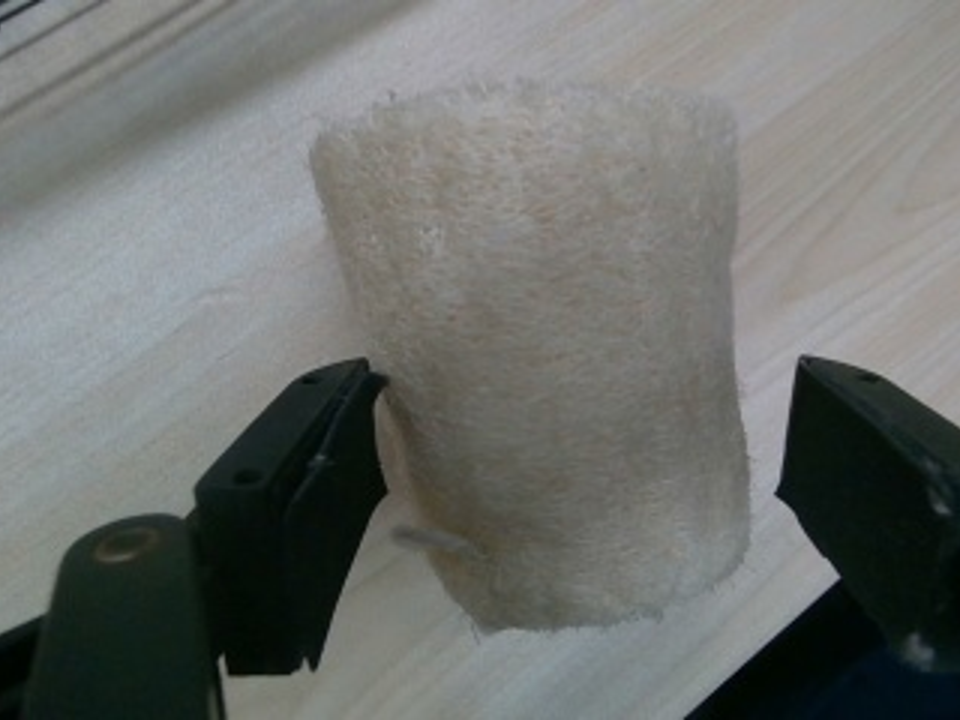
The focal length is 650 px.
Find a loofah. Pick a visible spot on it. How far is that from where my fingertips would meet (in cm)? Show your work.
Where the fingertips would meet: at (574, 403), depth ≈ 11.4 cm
Loofah: at (544, 346), depth ≈ 8.1 cm
Ahead = object depth − fingertip depth = 8.1 − 11.4 = -3.3 cm
Right of the fingertips ≈ -0.6 cm
Down from the fingertips ≈ -0.9 cm
Total distance = √(ahead² + right² + down²) = √((-3.3)² + (-0.6)² + (-0.9)²) = 3.5 cm
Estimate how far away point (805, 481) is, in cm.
9.2
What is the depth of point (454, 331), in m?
0.081
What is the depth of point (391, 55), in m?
0.132
